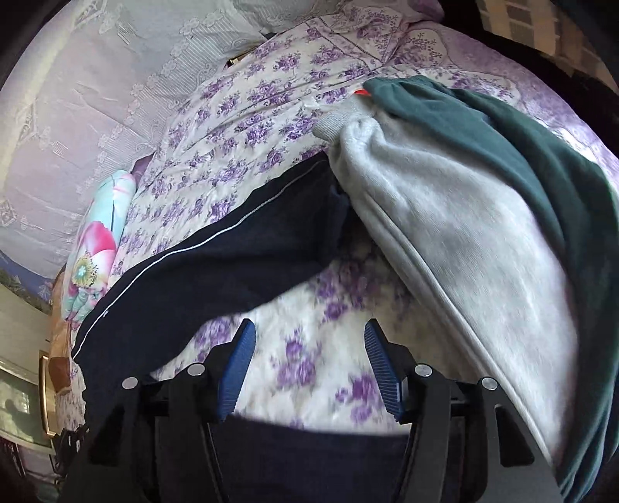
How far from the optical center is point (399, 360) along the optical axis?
0.264 ft

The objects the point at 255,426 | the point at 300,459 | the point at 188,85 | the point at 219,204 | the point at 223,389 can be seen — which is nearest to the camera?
the point at 223,389

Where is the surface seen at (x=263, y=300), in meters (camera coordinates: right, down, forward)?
(-0.045, 0.037, 0.224)

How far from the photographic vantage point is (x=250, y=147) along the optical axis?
362 mm

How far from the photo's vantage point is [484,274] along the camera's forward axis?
0.308 ft

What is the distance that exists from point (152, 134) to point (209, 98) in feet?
0.820

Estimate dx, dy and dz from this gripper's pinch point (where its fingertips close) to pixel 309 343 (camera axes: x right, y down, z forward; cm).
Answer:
(-0.2, 3.0, 5.6)

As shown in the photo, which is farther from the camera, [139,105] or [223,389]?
[139,105]

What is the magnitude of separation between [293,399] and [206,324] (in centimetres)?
13.6

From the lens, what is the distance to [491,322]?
0.286 ft

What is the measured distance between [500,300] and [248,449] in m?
0.222

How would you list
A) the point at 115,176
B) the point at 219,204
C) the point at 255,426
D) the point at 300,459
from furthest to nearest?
the point at 115,176, the point at 219,204, the point at 255,426, the point at 300,459

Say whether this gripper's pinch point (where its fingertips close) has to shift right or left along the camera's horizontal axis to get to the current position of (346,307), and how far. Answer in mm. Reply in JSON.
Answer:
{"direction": "right", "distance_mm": 27}

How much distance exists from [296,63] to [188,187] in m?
0.346

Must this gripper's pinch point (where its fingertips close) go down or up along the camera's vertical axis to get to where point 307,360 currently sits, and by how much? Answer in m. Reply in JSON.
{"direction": "down", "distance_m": 0.043}

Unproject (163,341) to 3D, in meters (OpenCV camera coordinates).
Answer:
(-0.181, 0.098, 0.239)

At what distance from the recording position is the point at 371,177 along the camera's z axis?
0.138 meters

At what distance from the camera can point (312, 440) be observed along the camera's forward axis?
0.146 metres

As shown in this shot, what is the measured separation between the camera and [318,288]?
0.202m

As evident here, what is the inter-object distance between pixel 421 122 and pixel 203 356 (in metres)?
0.299

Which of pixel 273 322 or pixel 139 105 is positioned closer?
pixel 273 322

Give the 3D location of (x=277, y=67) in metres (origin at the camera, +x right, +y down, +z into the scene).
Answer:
(-0.068, -0.405, 0.370)

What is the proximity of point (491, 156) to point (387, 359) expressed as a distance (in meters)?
0.134

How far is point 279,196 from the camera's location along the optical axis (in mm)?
274

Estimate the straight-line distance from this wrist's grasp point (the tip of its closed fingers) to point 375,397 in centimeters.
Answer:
7.5

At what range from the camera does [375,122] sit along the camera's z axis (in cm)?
16.3

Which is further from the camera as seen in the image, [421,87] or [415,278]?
[421,87]
